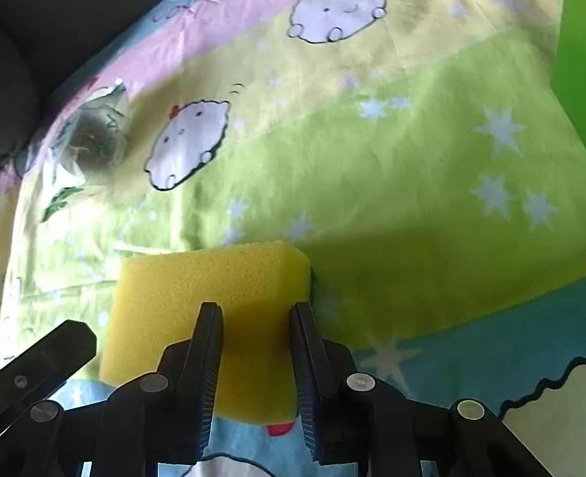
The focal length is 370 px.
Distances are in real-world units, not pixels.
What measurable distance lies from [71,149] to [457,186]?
0.793ft

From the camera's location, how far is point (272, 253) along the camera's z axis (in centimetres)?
13.0

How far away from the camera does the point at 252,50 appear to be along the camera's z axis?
0.243 meters

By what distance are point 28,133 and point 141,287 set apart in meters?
0.445

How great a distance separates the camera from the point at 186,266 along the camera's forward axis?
145mm

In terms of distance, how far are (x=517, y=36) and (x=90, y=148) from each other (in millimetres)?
279

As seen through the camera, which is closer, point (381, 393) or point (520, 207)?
point (381, 393)

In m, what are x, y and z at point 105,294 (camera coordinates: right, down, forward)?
(-0.120, 0.038, 0.215)

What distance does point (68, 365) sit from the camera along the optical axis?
11.5 centimetres

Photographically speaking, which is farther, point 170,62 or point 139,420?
point 170,62

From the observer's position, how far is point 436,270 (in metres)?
0.136

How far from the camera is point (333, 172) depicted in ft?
0.567

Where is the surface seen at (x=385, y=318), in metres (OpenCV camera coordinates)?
(0.037, 0.032, 0.140)

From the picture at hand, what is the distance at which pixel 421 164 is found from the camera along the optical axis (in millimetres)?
152

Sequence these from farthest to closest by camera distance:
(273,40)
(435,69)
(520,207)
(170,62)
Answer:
1. (170,62)
2. (273,40)
3. (435,69)
4. (520,207)

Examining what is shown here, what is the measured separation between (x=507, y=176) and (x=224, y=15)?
279 mm

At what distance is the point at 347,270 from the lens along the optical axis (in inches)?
6.00

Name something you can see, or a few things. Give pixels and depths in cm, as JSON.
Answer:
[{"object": "sponge", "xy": [211, 288], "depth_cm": 13.4}]
